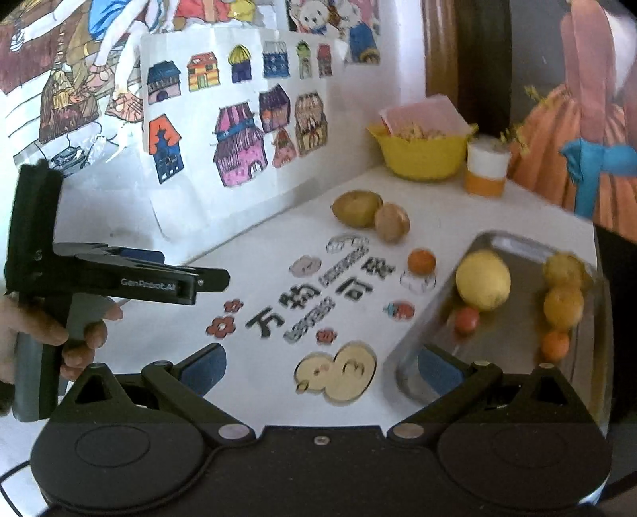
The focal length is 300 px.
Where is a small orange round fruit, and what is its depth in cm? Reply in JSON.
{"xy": [421, 261], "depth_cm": 32.0}
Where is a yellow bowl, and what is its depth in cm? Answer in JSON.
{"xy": [421, 160], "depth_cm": 49.3}
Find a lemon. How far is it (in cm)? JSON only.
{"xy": [483, 277], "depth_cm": 25.6}
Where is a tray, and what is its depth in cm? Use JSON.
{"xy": [507, 336], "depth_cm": 24.7}
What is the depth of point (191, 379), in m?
0.092
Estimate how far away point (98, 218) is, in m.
0.267
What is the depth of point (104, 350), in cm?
26.2
